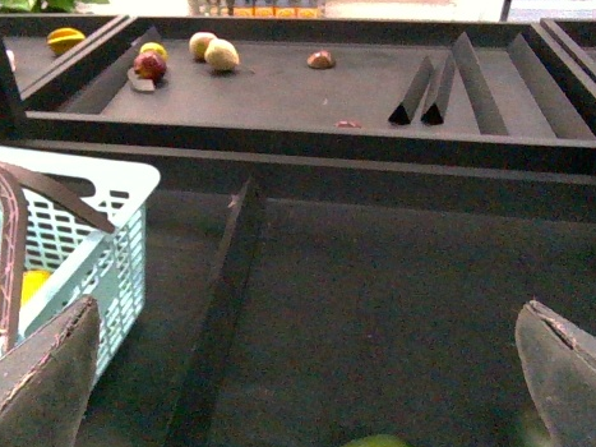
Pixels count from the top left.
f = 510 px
Tell me the distance from the camera to pixel (303, 406). (in inches) Use a full sentence. The distance from the camera to pixel (303, 406) is 21.4 in.
Tell me the distance from the camera to pixel (435, 423). (in inches) Use a full sentence. The distance from the camera to pixel (435, 423) is 20.7 in.
Tell me the distance from the camera to pixel (203, 337). (in inches) Use a full sentence. The distance from the camera to pixel (203, 337) is 20.7 in.
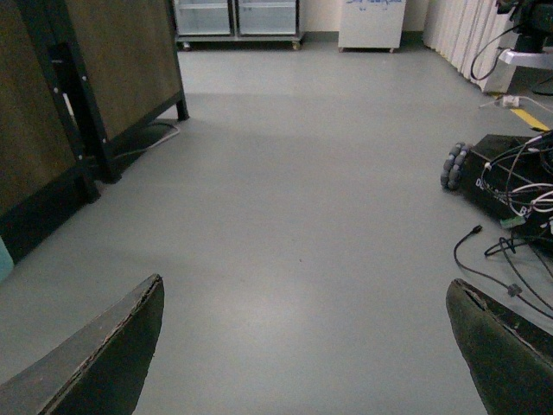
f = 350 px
Tell me the distance from the camera to pixel (122, 336). (in inches) Use a full sentence. The distance from the camera to pixel (122, 336) is 3.0 in.
Tell me the distance from the camera to pixel (103, 129). (in inches) Use a full sentence. The distance from the camera to pixel (103, 129) is 45.2 in.
Tell me the distance from the camera to pixel (448, 196). (in inches) Use a full sentence. The distance from the camera to pixel (448, 196) is 44.7 in.
